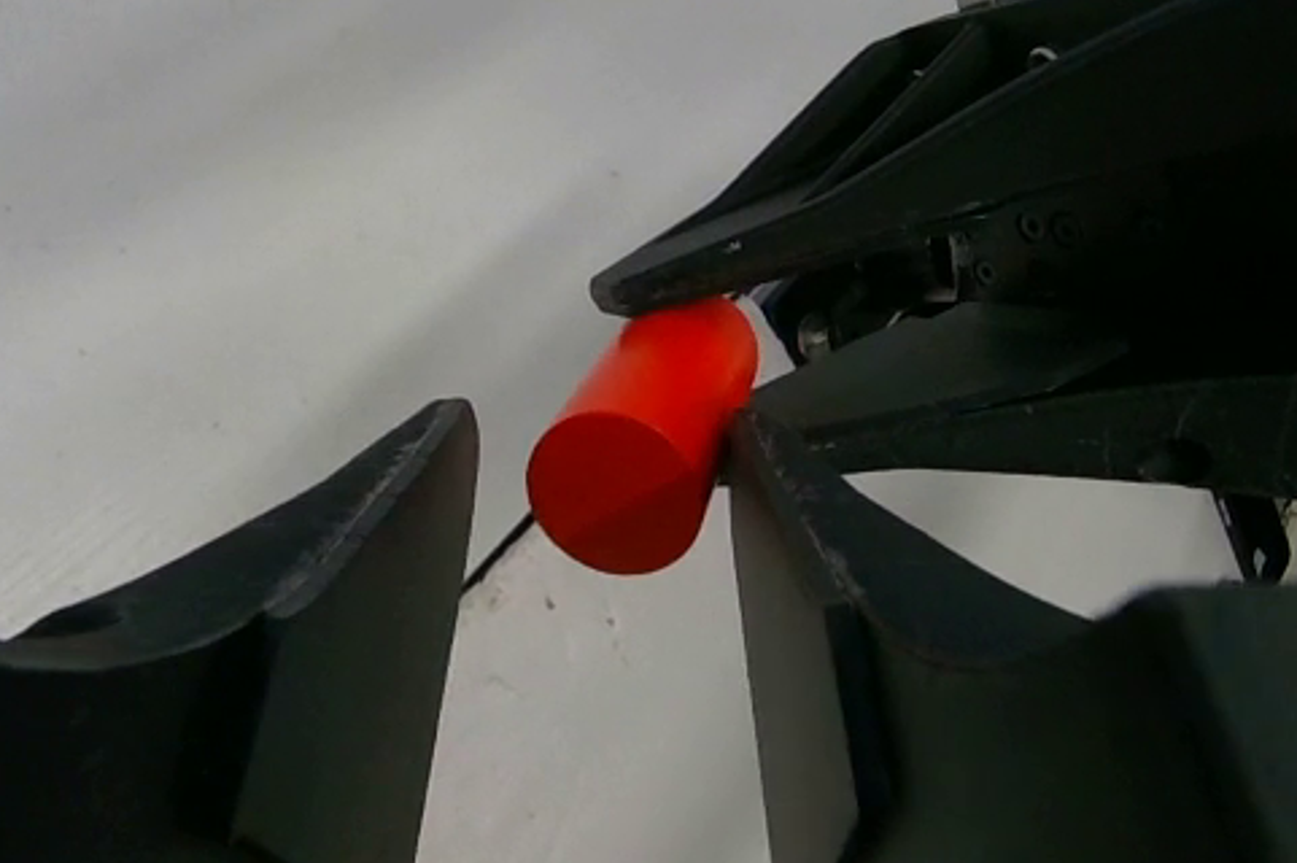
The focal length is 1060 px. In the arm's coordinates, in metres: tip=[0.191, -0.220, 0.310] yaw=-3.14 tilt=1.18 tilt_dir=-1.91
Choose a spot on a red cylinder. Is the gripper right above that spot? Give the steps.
Red cylinder: at (640, 438)
Where the gripper would land: (603, 425)
Gap right in the image: about -0.008 m (as if seen from straight overhead; perspective puts the point's pixel right of the landing spot)
Gap up in the image: about -0.003 m
Image right, in the arm's axes = (cos(yaw), sin(yaw)) = (cos(-3.14), sin(-3.14)) = (-1.000, -0.002)
Image up, in the arm's axes = (-sin(yaw), cos(yaw)) = (0.002, -1.000)
Move = gap right * image right + gap up * image up = -0.008 * (-1.000, -0.002) + (-0.003) * (0.002, -1.000) = (0.008, 0.003) m
Target = tip + move = (0.191, -0.220) + (0.008, 0.003) = (0.199, -0.217) m
Distance to move = sqrt(0.008^2 + 0.003^2) = 0.009 m
Lined up (within 0.02 m)? 0.009 < 0.02, so yes
